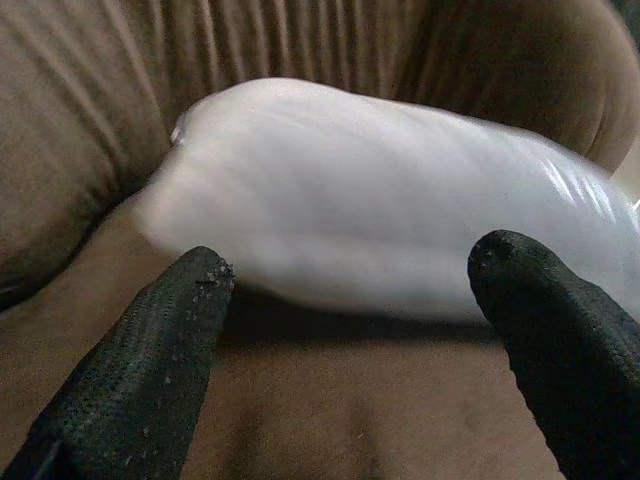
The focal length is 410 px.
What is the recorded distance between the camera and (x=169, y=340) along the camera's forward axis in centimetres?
6.8

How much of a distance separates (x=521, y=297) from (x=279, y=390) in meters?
0.27

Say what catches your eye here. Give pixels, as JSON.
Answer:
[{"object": "pillow", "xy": [380, 209]}]

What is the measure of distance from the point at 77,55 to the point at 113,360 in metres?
0.37

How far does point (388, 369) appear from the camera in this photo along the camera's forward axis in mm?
348

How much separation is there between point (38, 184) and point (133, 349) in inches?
11.46

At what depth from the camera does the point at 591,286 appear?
74 millimetres

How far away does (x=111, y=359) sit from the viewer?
6.1 cm

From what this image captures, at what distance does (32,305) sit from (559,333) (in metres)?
0.35

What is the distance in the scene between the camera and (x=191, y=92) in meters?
0.46

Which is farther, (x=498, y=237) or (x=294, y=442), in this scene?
(x=294, y=442)

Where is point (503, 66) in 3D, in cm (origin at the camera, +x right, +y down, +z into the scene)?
(23.9, -23.6, 53.9)

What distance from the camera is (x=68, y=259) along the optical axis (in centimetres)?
33.9

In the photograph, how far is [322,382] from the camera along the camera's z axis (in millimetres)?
327

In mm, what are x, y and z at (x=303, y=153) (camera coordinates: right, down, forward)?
(-10, -43, 196)

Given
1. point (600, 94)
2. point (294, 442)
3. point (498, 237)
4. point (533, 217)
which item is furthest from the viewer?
point (600, 94)

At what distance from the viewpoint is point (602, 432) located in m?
0.06

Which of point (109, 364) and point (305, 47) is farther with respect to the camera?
point (305, 47)
